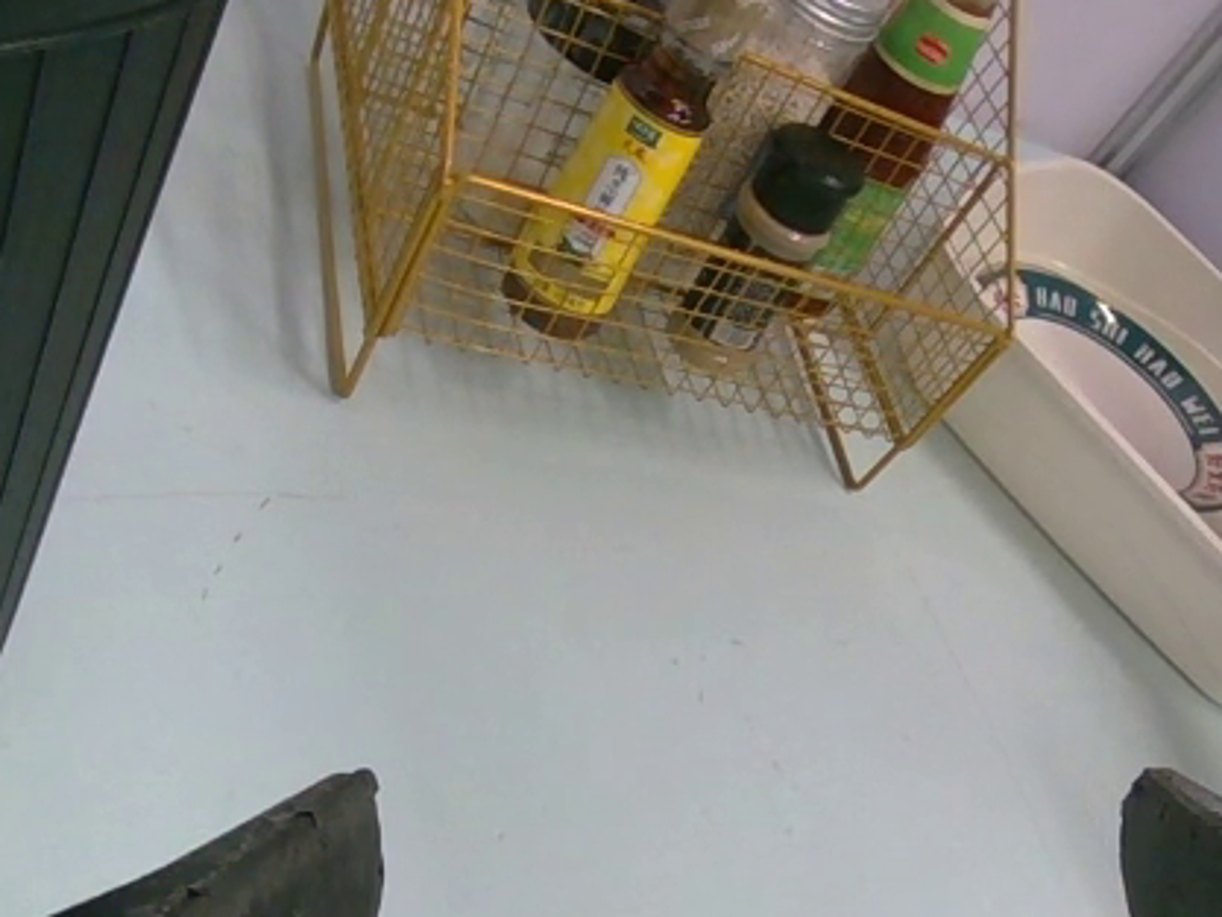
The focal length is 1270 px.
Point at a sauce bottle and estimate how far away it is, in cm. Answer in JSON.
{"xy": [575, 253], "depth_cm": 48.0}
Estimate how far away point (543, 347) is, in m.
0.558
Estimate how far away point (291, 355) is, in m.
0.483
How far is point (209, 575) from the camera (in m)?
0.414
